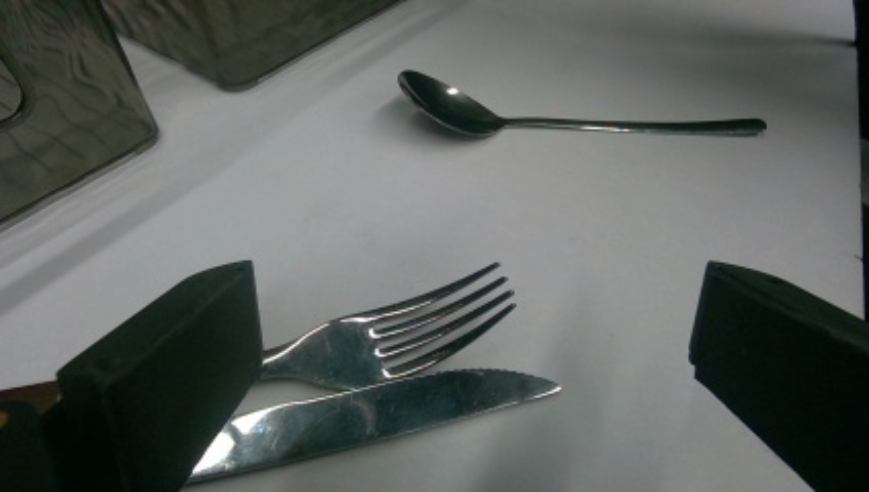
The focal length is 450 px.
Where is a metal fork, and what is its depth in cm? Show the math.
Location: (343, 357)
Opposite edges: (286, 377), (505, 300)
Size in pixels = √((505 - 286)² + (377 - 300)²) = 232 px
Real size ≈ 7.3 cm
Depth = focal length × real size / size in pixels = 450 × 7.3 / 232 = 14.2 cm
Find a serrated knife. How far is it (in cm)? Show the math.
Location: (281, 435)
Opposite edges: (364, 387), (376, 441)
Size in pixels = √((376 - 364)² + (441 - 387)²) = 55 px
Real size ≈ 1.5 cm
Depth = focal length × real size / size in pixels = 450 × 1.5 / 55 = 12.3 cm
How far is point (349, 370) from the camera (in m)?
0.129
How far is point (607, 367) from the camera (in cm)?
14.0
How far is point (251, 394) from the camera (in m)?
0.123
